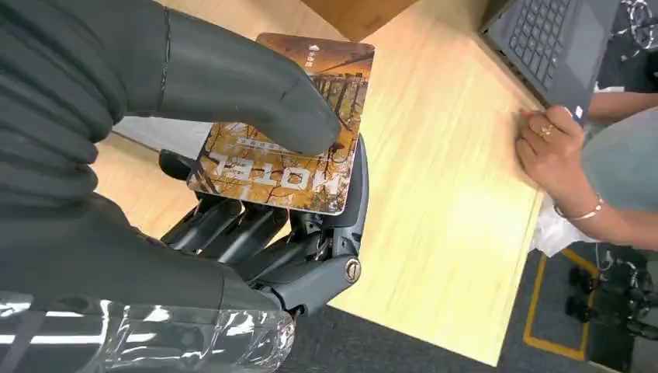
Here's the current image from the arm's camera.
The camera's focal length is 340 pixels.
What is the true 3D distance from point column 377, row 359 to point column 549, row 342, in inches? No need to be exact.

42 in

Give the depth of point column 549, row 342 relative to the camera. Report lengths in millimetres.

1690 mm

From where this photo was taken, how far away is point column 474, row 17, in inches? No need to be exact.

16 in

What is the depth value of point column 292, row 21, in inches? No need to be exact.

12 in

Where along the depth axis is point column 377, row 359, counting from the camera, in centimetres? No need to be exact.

120 cm

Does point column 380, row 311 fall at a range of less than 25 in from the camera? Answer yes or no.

yes

